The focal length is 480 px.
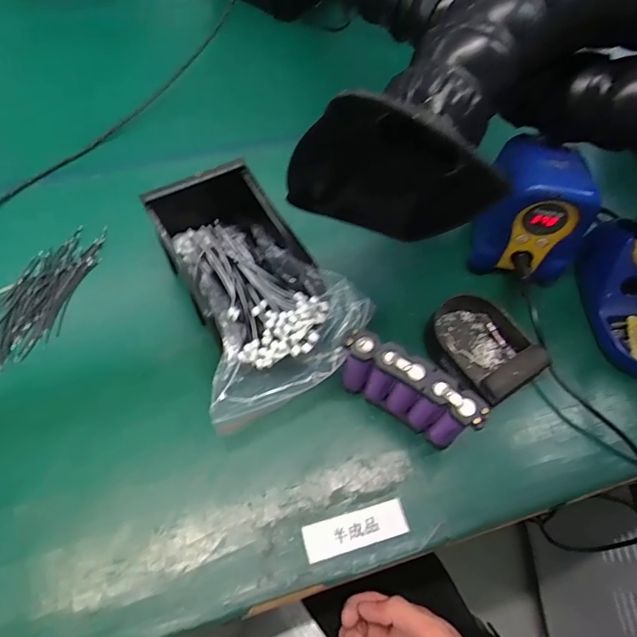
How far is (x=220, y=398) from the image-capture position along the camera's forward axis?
0.358m

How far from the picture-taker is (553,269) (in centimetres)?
48.1

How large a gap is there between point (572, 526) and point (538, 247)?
569 mm

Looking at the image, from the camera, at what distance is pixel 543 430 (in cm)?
44.9

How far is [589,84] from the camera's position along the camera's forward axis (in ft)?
1.295

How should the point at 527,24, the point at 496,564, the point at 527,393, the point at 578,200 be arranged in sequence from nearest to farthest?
1. the point at 527,24
2. the point at 578,200
3. the point at 527,393
4. the point at 496,564

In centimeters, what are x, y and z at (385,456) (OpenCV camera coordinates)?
(5.6, 11.7, 40.2)

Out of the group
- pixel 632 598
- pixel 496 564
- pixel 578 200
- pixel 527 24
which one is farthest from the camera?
pixel 496 564

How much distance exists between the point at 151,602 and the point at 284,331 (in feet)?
0.720

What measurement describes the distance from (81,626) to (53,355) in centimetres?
22.3

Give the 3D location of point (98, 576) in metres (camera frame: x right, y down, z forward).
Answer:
(-0.161, 0.188, 0.348)

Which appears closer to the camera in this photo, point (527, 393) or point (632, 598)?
point (527, 393)

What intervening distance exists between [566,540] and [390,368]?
67.1 centimetres

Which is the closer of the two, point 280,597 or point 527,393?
point 280,597

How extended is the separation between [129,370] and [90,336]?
2.03 inches

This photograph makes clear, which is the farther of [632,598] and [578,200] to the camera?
[632,598]

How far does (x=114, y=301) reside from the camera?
0.462 m

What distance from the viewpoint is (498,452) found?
451mm

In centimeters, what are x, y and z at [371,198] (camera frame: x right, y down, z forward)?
(4.3, -9.7, 38.4)

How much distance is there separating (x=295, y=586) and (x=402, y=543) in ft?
0.287

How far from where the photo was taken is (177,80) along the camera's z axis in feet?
1.999

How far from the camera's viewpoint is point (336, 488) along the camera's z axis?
387mm

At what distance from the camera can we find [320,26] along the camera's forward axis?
745mm
